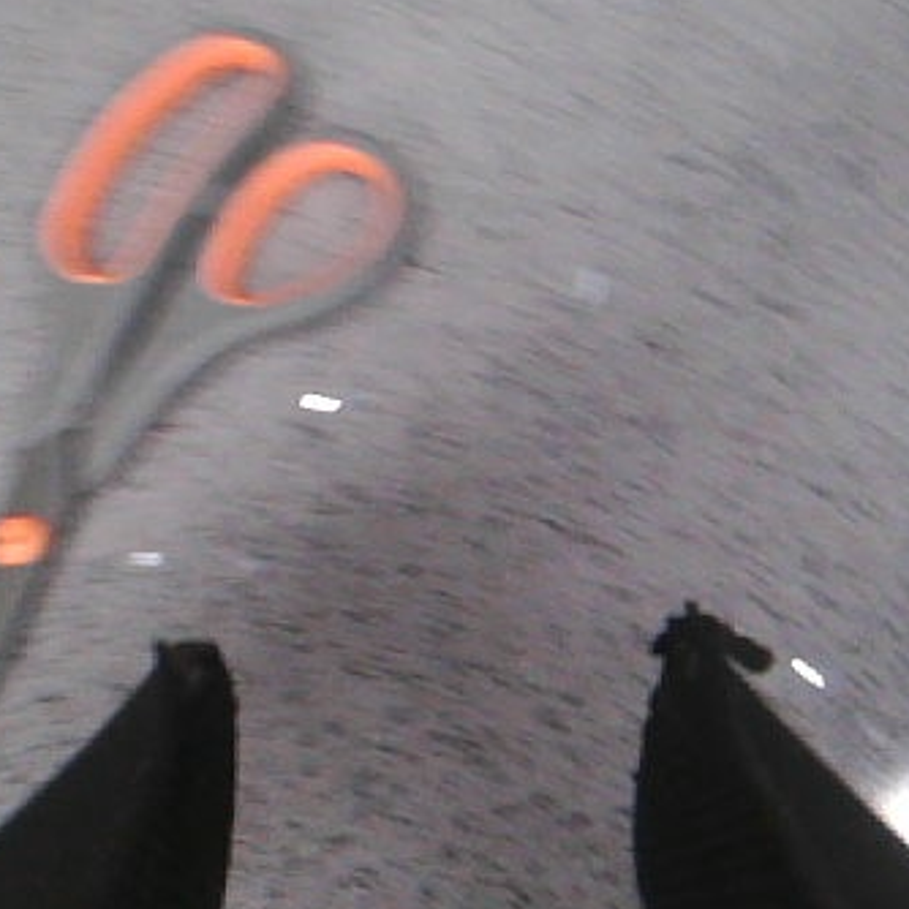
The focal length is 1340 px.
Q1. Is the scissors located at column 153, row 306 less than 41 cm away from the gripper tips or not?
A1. yes

